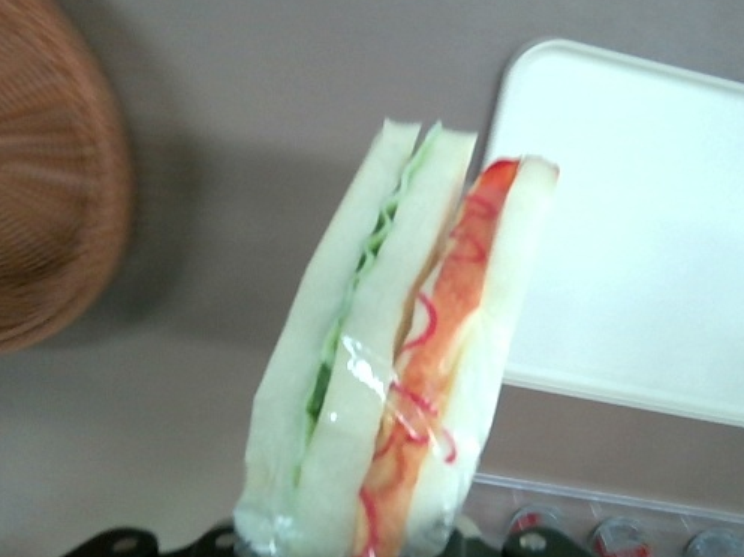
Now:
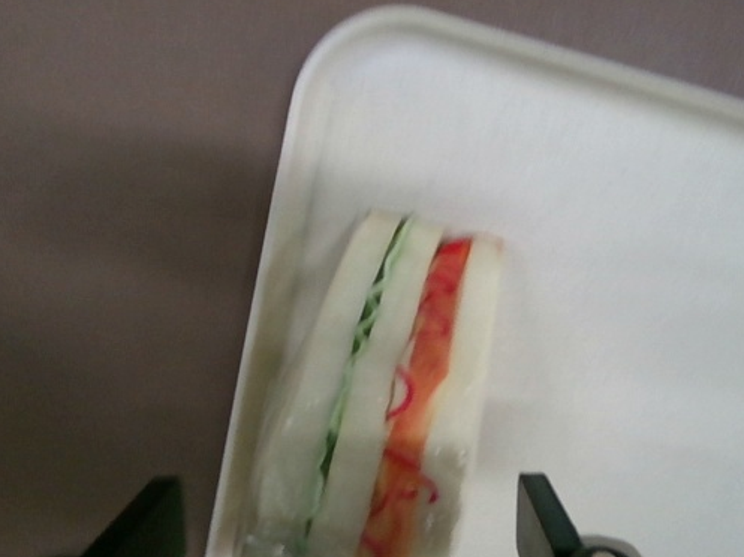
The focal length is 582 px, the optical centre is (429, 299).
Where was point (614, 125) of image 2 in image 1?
[649, 81]
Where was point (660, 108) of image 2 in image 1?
[671, 72]
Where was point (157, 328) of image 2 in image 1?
hidden
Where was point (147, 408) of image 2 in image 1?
hidden
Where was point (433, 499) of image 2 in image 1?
moved
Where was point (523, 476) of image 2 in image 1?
on the gripper
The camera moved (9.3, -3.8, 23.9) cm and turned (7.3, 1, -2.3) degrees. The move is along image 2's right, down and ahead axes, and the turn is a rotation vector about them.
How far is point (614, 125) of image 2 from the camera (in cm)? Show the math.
Match in image 1: (649, 81)
Lens distortion: small
Without the rotation = (649, 81) rotated by (-7.3, -1, 2.3) degrees = (636, 171)
Parallax in y = 171 - 125 = 46 px
Pixels from centre = 171 - 299 = -128 px
Depth = (focal length * move down - pixels from centre * move ahead) / parallax = (582 * (-3.8) - (-128) * 23.9) / 46 = (-2211.6 - (-3059.2)) / 46 = 847.6 / 46 = 18.4 cm
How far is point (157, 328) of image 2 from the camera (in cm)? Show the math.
Match in image 1: hidden, so can't triangulate
Estimated depth: about 21.0 cm
